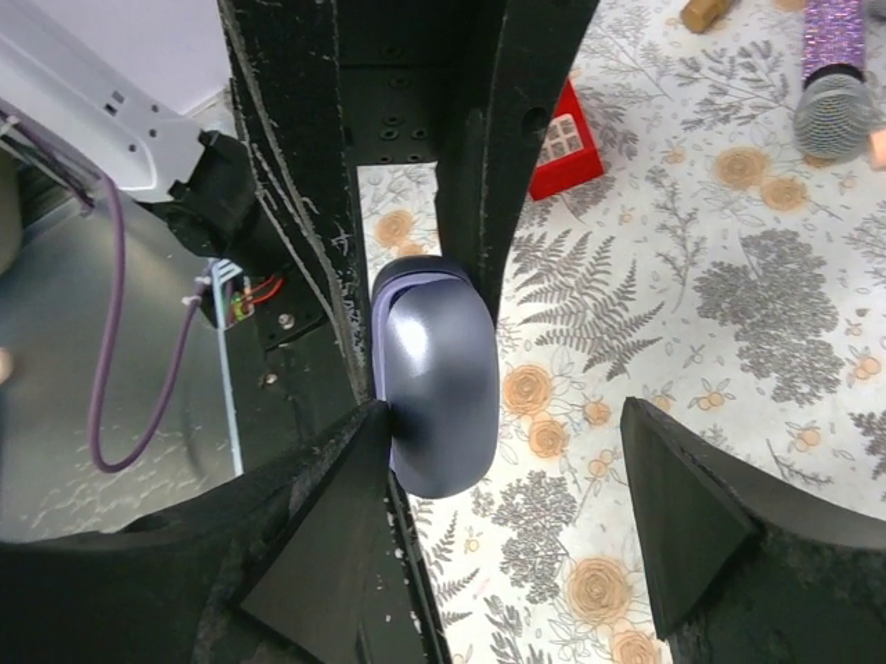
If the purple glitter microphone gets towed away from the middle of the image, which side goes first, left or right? right
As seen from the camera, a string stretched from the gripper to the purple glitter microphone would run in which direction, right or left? right
